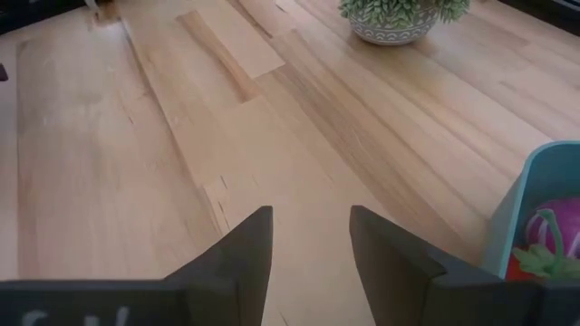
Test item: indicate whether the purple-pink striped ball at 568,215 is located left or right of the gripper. Right.
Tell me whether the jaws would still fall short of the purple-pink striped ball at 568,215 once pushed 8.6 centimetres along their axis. No.
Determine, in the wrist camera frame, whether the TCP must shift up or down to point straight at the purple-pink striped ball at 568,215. Down.
